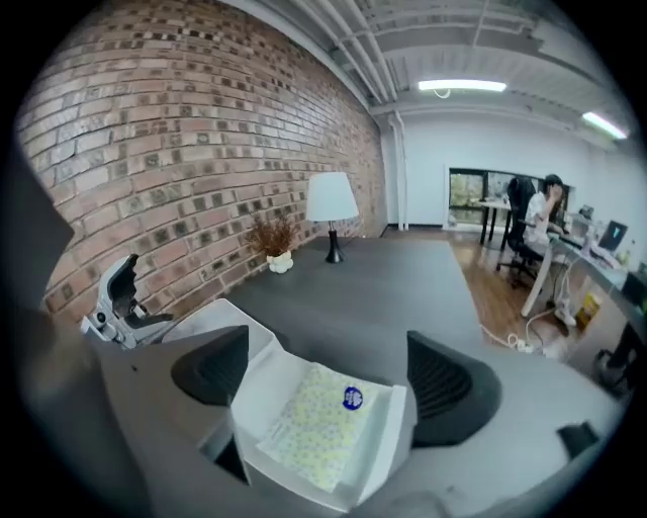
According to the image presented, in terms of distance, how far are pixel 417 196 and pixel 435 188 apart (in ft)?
1.421

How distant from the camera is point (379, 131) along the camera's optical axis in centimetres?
268.4

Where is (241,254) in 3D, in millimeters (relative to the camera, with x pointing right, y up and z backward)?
(-363, 7, -610)

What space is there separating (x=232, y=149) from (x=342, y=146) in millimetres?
1168

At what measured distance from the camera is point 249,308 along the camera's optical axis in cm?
45.9

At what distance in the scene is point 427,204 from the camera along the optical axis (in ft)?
9.533

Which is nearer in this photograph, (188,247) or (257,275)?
(188,247)

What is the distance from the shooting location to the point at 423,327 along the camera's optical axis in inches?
11.40

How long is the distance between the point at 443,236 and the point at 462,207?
932mm

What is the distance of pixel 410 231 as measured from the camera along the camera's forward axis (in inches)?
123.14

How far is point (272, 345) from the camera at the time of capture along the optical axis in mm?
230

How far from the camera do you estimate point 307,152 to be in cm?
90.5

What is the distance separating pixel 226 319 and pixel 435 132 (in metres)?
4.026

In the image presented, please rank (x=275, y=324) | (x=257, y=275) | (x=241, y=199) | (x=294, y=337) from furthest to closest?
(x=257, y=275), (x=241, y=199), (x=275, y=324), (x=294, y=337)

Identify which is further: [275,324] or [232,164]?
[232,164]

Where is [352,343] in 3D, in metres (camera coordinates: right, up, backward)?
(0.059, -0.187, -0.296)

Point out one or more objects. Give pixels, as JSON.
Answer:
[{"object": "tissue pack", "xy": [316, 422]}]

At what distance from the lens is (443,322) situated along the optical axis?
284mm
